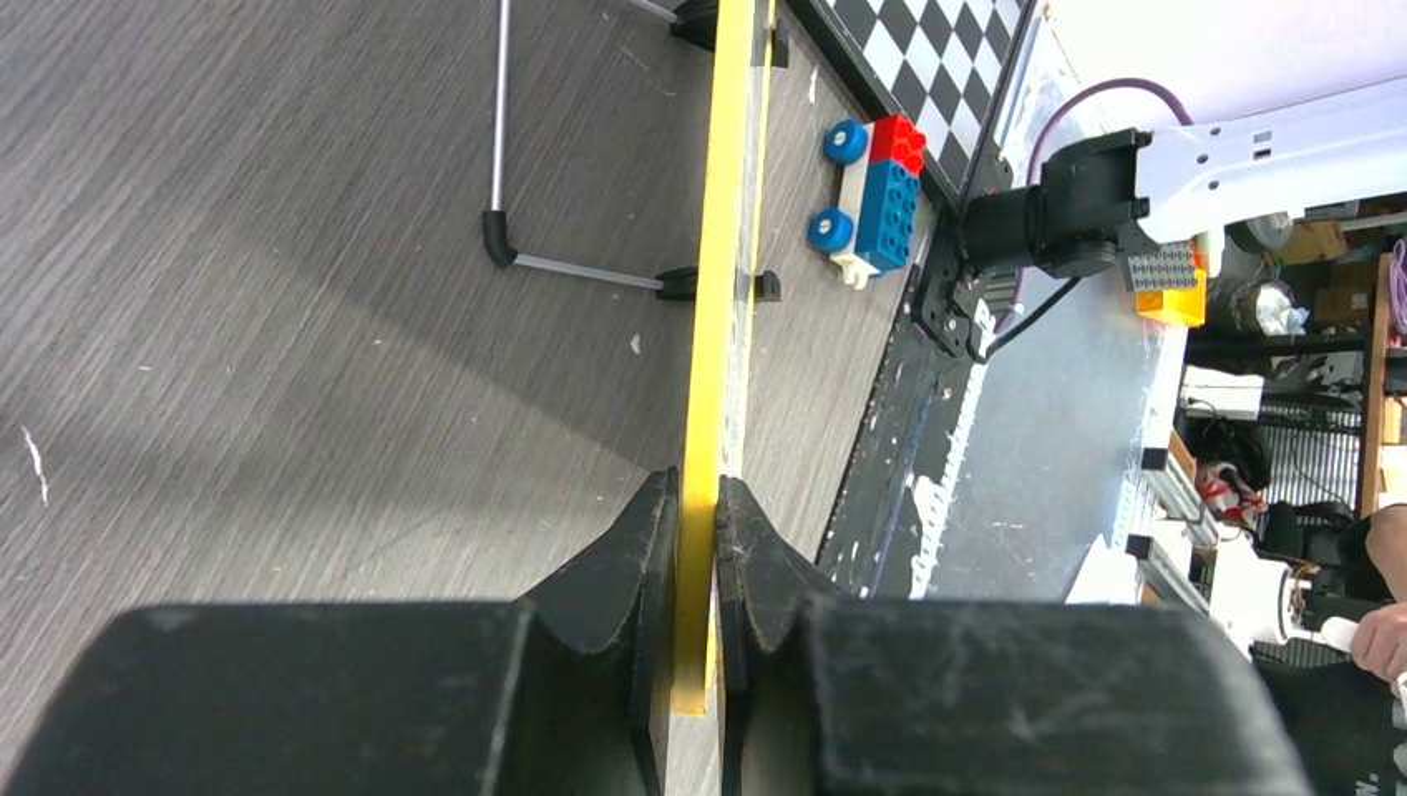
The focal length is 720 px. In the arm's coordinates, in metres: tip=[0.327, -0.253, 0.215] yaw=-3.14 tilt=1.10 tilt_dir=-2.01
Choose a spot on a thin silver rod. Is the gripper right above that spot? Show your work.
Thin silver rod: pixel (530, 261)
Going straight down, the gripper lands at: (398, 469)
Gap right in the picture ≈ 0.055 m
Gap up in the picture ≈ 0.097 m
Picture right, in the arm's axes = (cos(yaw), sin(yaw)) = (cos(-3.14), sin(-3.14)) = (-1.000, -0.002)
Picture up, in the arm's axes = (-sin(yaw), cos(yaw)) = (0.002, -1.000)
Move = gap right * picture right + gap up * picture up = 0.055 * (-1.000, -0.002) + 0.097 * (0.002, -1.000) = (-0.055, -0.097) m
New position = tip + move = (0.327, -0.253) + (-0.055, -0.097) = (0.272, -0.350) m
Distance to move = sqrt((-0.055)^2 + (-0.097)^2) = 0.112 m
Lined up (within 0.02 m)? 0.112 >= 0.02, so no
